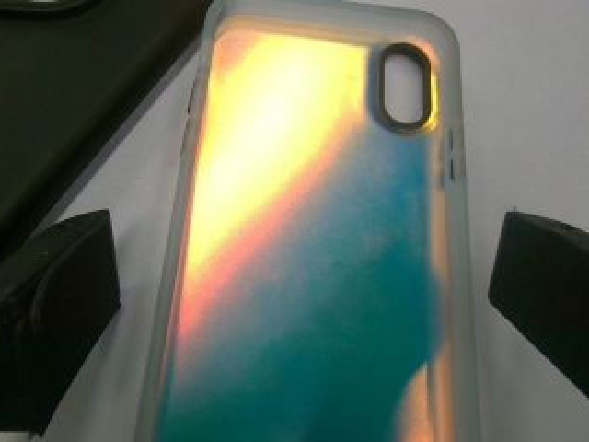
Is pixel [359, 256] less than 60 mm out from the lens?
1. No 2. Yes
1. No
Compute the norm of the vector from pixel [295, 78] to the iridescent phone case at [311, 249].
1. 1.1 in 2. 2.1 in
2. 2.1 in
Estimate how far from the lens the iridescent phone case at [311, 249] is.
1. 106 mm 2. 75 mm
1. 106 mm
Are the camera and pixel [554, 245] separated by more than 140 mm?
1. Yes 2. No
2. No
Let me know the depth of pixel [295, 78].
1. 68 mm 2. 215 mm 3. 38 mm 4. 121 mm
4. 121 mm
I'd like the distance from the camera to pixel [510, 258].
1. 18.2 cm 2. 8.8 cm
2. 8.8 cm
